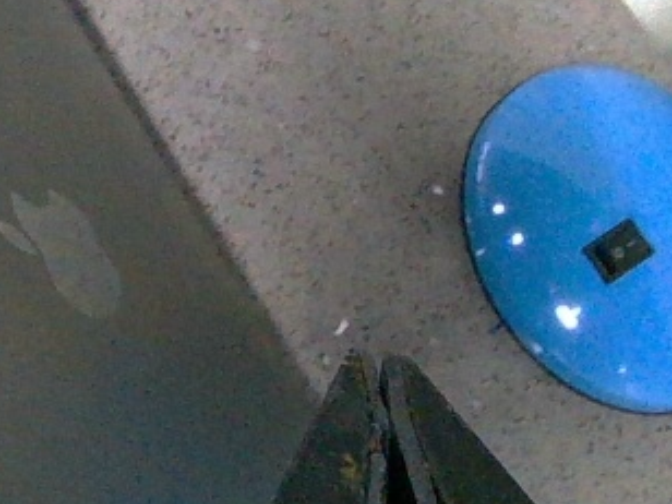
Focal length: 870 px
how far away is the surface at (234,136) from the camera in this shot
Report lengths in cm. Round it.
30 centimetres.
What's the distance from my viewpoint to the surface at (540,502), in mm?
301 millimetres.
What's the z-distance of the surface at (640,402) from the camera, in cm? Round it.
32 centimetres.
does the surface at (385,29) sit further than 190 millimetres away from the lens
Yes.
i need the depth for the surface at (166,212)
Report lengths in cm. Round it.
27 centimetres.
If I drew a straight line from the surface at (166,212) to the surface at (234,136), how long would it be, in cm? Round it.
5 centimetres.
